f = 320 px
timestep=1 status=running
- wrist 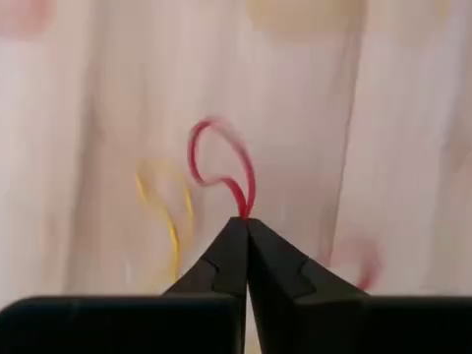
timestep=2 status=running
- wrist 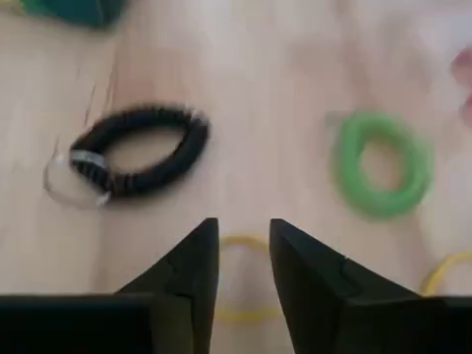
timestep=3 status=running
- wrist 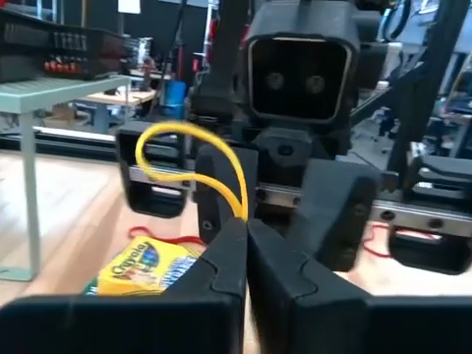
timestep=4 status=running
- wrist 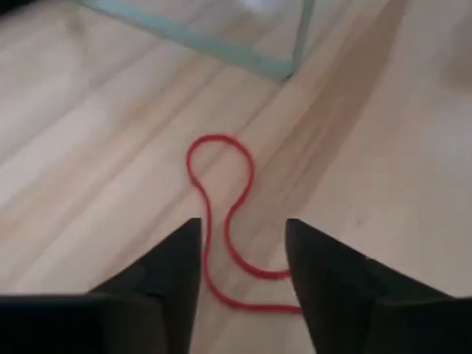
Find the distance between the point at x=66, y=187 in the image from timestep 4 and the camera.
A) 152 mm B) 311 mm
A

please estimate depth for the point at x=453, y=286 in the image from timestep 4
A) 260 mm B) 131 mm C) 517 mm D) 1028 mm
B

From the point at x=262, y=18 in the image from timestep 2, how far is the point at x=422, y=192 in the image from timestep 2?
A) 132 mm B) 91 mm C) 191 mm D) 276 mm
A

